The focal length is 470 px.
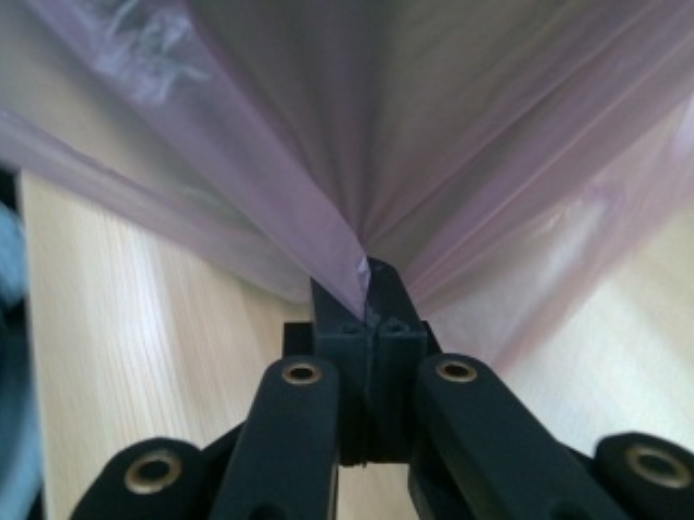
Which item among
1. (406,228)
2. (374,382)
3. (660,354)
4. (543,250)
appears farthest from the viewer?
(543,250)

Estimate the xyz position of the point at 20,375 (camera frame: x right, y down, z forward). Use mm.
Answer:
(-165, 59, 225)

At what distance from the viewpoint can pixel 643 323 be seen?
0.18m

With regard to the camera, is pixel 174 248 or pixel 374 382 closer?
pixel 374 382

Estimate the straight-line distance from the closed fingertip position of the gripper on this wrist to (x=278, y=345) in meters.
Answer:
0.07

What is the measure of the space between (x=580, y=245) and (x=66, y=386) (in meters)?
0.20

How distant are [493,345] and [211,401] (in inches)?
4.04

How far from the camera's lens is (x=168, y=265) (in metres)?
0.19

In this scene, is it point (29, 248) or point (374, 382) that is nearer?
point (374, 382)

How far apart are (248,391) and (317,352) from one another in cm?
9.5

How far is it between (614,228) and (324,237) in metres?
0.14

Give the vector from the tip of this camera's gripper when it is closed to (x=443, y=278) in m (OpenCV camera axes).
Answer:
(0.036, 0.000, 0.067)

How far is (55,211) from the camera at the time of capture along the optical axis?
204mm

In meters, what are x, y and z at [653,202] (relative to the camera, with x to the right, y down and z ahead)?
(0.127, -0.024, 0.206)

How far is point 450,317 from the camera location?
0.18m

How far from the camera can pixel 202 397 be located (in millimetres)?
164

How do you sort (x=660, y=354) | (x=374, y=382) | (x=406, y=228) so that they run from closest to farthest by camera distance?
(x=374, y=382) → (x=406, y=228) → (x=660, y=354)

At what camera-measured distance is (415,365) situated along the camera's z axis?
80mm

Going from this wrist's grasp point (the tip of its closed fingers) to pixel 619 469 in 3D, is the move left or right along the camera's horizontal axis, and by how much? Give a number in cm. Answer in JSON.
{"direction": "right", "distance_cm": 3.1}

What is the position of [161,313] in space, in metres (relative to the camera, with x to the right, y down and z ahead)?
(-0.073, 0.021, 0.180)

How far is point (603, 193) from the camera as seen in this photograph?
0.21 meters

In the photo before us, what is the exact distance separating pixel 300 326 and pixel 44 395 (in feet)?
0.42

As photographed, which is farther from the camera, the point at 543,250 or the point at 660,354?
the point at 543,250

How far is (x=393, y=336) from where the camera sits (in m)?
0.08

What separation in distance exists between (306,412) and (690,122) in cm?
23.8

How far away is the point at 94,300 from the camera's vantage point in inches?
7.16

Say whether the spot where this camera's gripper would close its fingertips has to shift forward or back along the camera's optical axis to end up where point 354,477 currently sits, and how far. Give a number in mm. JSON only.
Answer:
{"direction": "forward", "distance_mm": 39}
